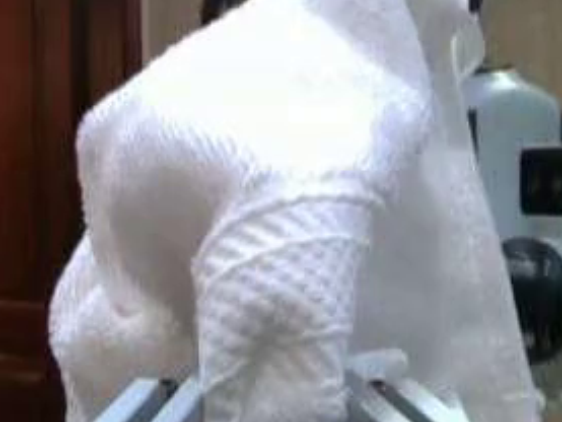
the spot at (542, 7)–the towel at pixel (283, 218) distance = 2704 millimeters
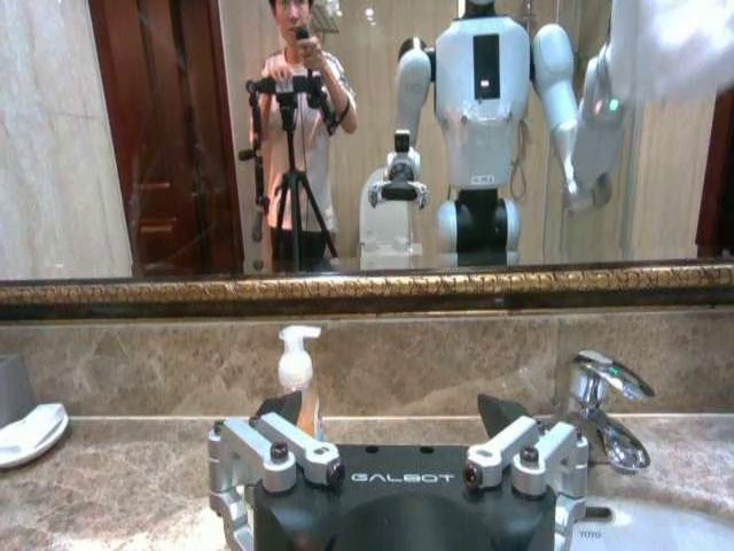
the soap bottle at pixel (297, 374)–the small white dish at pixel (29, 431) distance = 440 millimeters
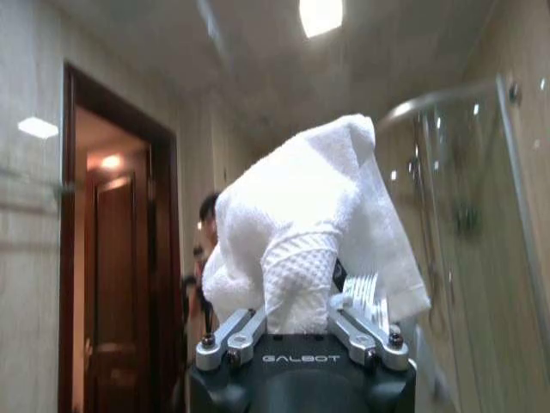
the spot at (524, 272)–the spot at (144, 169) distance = 2560 millimeters
